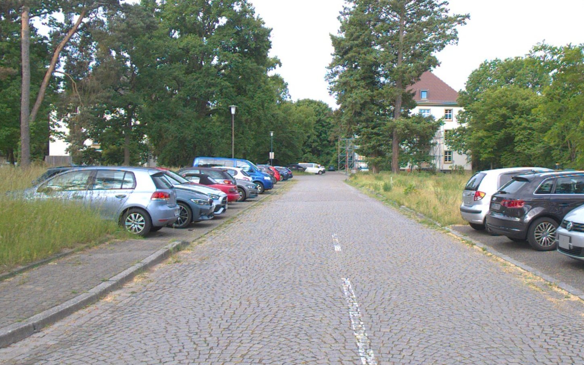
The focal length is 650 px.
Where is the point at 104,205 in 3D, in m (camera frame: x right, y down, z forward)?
(-3.98, 0.46, 14.19)

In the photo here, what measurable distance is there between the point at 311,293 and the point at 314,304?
65 centimetres

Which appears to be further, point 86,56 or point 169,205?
point 86,56

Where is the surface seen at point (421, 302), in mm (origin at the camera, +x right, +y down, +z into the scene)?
(1508, 1334, 7560)

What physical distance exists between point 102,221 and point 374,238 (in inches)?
226

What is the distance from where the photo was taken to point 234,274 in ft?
32.0

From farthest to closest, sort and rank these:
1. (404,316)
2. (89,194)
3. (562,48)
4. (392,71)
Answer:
1. (392,71)
2. (562,48)
3. (89,194)
4. (404,316)

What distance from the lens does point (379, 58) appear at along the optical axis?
76.2 meters

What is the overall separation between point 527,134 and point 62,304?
247 feet

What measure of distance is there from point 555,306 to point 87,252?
755 centimetres

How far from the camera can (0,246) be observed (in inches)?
371

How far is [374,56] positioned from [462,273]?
68.4 metres

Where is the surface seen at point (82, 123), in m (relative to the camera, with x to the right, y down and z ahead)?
(-19.22, -5.20, 61.24)

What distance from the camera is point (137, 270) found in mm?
9915

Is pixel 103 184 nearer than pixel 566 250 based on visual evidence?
No

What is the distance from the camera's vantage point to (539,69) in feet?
60.7

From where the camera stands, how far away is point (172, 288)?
894 cm

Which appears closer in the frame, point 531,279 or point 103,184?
point 531,279

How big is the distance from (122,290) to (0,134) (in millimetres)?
56540

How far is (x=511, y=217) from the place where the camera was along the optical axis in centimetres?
1238

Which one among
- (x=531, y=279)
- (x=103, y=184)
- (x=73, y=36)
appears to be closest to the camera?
(x=531, y=279)

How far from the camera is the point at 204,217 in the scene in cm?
1695

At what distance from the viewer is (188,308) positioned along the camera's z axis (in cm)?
753
